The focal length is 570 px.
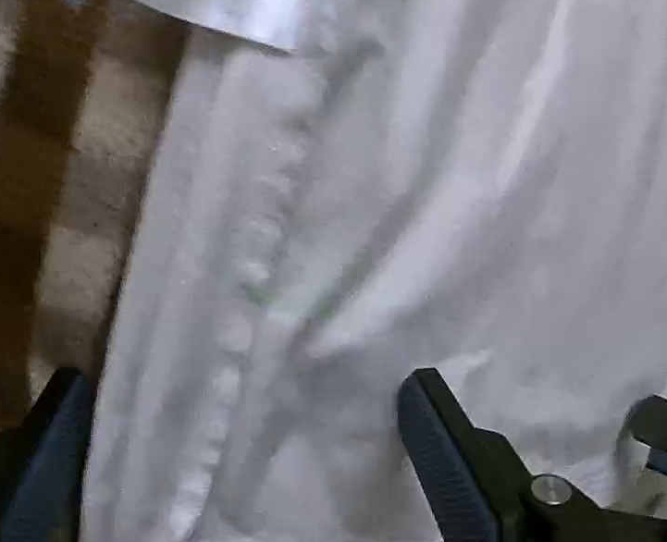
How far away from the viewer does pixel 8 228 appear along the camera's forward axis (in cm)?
8.1

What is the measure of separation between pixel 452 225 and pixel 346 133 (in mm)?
33

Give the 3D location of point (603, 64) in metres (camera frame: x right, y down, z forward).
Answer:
(0.083, -0.059, 0.148)

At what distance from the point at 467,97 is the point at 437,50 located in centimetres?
1.5

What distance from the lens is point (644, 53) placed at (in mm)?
160

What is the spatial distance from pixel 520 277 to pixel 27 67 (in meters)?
0.134

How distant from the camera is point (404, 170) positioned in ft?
0.367

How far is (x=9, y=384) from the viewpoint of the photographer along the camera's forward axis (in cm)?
8.6

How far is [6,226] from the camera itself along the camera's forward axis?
3.16 inches

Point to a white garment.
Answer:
(431, 115)

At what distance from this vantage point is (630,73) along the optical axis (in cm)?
15.7

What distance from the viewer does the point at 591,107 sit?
0.149m

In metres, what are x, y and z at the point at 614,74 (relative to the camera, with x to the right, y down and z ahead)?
(0.089, -0.057, 0.152)

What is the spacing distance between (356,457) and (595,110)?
0.117m

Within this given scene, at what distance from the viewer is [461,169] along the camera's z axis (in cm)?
12.4
